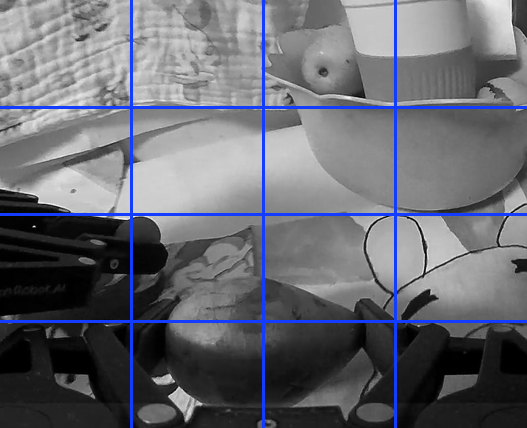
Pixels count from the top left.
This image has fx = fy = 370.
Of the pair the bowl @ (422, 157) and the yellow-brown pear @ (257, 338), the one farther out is the bowl.
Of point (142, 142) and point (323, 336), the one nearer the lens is point (323, 336).
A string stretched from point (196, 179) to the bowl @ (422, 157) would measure 8.1 inches.
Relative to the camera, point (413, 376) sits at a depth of 2.6 inches.
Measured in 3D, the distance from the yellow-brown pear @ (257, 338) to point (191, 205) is 8.4 inches.
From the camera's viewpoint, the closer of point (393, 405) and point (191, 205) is point (393, 405).
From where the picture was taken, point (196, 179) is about 13.1 inches away.
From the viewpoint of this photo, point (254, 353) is 4.0 inches away.
